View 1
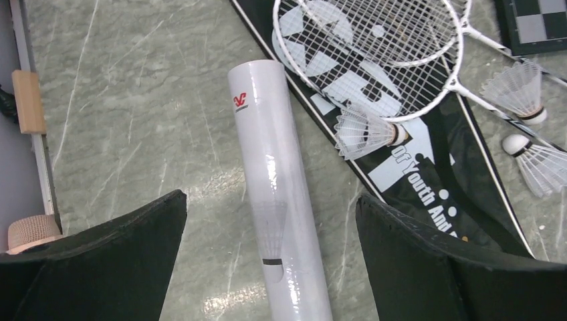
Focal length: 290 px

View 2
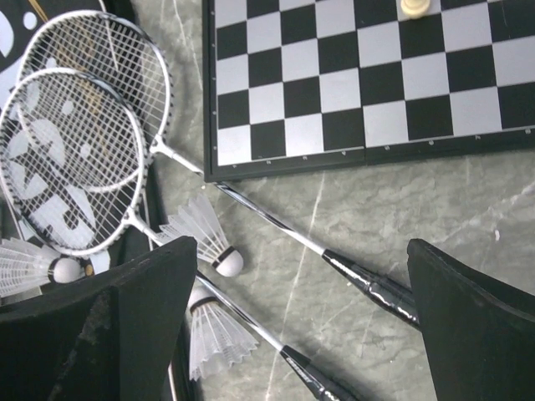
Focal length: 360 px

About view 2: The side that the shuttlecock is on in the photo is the left.
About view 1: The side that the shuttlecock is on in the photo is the right.
